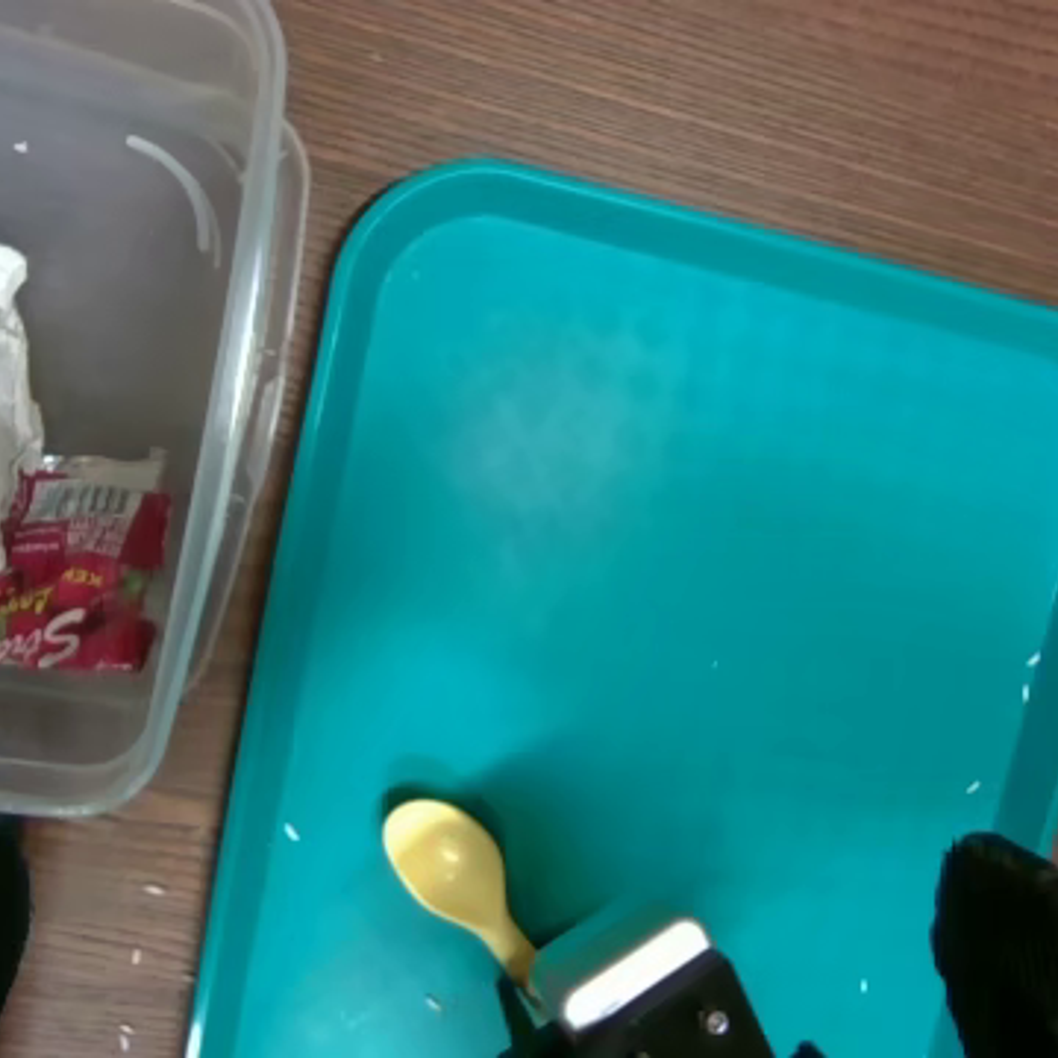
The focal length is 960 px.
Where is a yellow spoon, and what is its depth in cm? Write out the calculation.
Position in the image: (439, 847)
Opposite edges: (442, 915), (502, 855)
Apparent size = √((502 − 442)² + (915 − 855)²) = 85 px
Actual size ≈ 2.8 cm
Depth = focal length × actual size / apparent size = 960 × 2.8 / 85 = 31.6 cm
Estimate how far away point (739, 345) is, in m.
0.327
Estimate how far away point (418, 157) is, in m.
0.303
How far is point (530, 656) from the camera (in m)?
0.330
